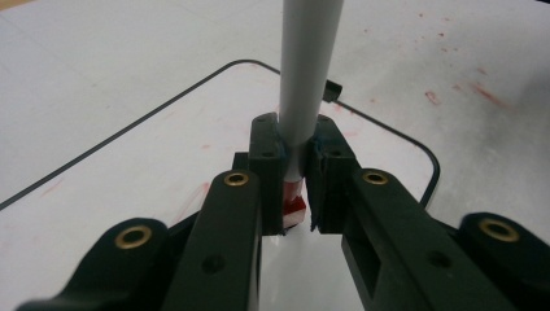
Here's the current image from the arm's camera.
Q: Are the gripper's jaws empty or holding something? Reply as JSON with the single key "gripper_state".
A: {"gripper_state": "holding something"}
Q: How far would I have to move to get from the spot at pixel 335,141 to the marker near 305,78 in a straight line?
A: 2.4 centimeters.
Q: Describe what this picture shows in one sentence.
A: A black gripper holds a white, red-tipped cylinder that looks like a marker over a pale surface with scattered red marks and a thin black cable lying on it.
Q: Is it the case that the marker near 305,78 lies farther from the camera than the spot at pixel 476,170? Return a boolean.
A: False
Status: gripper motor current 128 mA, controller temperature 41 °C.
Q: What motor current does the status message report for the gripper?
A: The gripper motor current is reported as 128 mA.
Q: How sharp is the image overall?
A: Somewhat soft and slightly blurry
